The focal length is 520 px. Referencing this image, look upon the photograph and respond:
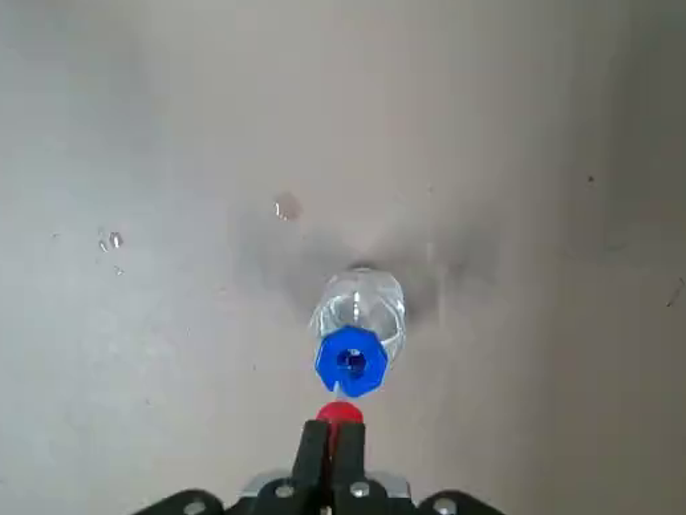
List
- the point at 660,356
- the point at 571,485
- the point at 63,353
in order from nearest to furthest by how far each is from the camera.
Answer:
the point at 660,356 → the point at 571,485 → the point at 63,353

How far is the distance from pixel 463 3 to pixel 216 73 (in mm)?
161

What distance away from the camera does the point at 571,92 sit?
0.314 metres

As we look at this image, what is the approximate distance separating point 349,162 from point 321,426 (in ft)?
0.735

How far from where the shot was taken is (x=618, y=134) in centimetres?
31.6

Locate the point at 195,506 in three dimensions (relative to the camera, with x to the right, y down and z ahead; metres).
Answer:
(-0.030, 0.050, 0.103)

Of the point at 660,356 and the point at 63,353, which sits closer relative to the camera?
the point at 660,356

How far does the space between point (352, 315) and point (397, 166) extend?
0.112 m

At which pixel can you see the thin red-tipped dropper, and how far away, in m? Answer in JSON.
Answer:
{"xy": [339, 414], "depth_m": 0.158}

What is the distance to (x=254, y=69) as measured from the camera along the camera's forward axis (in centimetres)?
33.4

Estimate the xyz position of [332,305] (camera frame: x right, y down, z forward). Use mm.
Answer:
(-6, 28, 295)

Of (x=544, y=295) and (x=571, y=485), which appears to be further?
(x=571, y=485)

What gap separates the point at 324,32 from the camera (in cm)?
32.4

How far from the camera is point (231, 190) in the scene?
13.81 inches

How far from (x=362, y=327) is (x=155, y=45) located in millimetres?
229

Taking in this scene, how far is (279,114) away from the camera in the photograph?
33.7cm

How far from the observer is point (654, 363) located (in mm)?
341

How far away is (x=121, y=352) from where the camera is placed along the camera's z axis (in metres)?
0.384
